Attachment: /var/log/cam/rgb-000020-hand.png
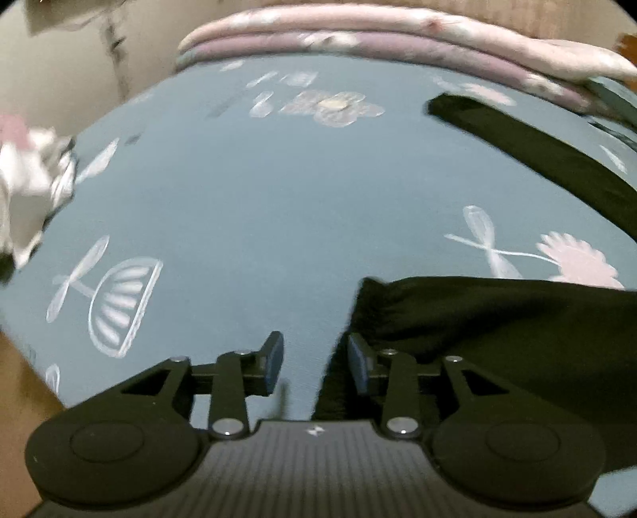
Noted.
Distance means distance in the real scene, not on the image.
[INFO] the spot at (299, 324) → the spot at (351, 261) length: 7.4 cm
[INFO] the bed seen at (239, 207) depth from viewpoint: 30.8 cm
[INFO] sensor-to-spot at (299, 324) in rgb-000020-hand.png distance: 22.2 cm
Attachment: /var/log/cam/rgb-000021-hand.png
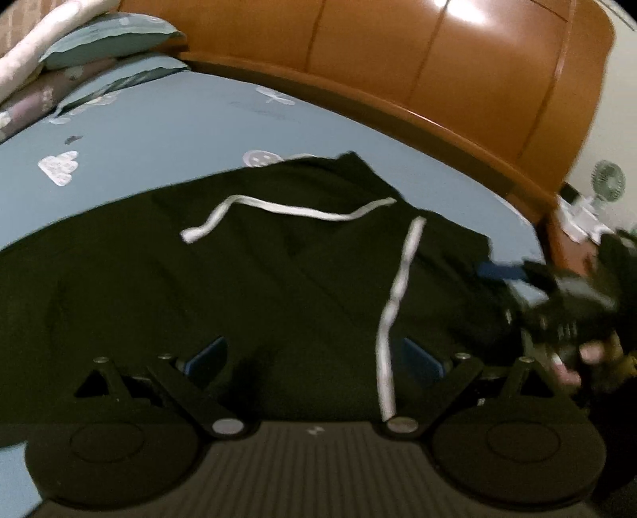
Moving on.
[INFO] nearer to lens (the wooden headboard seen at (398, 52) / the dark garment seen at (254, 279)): The dark garment
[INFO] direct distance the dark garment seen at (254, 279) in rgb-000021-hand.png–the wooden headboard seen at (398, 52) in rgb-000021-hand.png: 55.1 cm
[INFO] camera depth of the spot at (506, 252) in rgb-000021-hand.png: 40.2 cm
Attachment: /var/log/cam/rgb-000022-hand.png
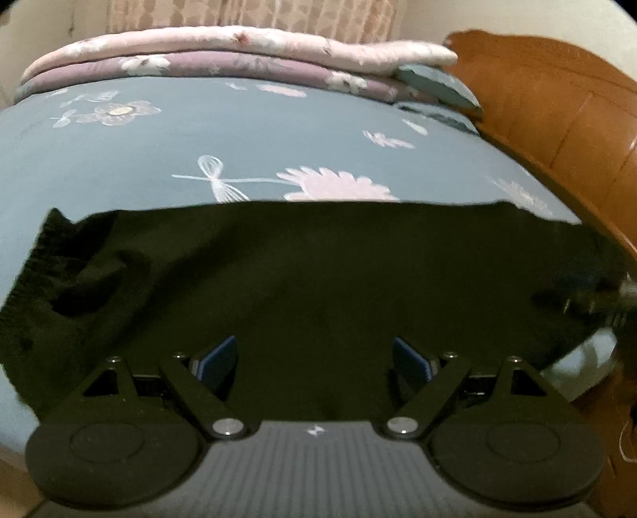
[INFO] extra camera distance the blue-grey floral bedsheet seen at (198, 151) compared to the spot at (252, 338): 17.1 cm
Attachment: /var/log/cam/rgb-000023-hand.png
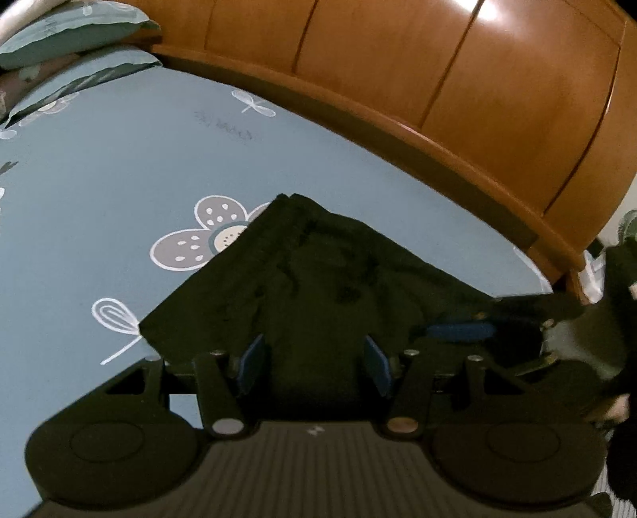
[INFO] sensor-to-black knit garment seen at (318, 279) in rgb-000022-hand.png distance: 20.9 cm
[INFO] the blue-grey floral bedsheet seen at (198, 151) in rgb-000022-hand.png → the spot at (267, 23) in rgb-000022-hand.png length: 232.2 cm
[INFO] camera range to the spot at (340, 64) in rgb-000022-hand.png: 92.7 cm
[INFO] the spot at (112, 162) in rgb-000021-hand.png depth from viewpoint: 34.6 cm
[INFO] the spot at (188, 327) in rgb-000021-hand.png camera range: 21.8 cm
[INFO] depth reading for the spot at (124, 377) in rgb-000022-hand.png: 7.4 cm
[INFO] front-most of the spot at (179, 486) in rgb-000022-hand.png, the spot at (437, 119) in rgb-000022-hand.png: The spot at (179, 486) in rgb-000022-hand.png
